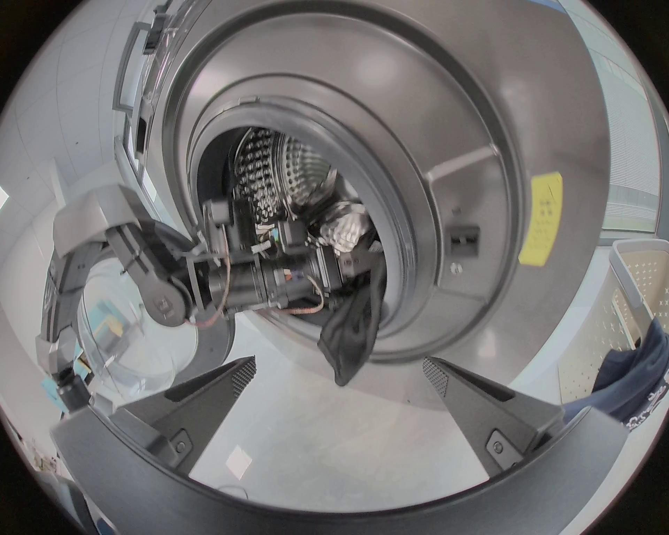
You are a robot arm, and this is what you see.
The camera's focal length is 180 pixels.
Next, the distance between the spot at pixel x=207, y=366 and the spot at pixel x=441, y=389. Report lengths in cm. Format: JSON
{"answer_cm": 49.0}
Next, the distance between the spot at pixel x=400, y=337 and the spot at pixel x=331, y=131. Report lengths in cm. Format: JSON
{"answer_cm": 20.9}
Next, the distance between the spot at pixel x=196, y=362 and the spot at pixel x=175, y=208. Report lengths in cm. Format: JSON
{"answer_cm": 34.2}
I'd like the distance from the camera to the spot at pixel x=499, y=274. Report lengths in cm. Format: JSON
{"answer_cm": 9.4}
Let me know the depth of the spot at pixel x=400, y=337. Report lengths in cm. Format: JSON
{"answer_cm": 19.7}
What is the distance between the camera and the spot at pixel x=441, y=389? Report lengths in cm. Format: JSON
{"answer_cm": 7.4}
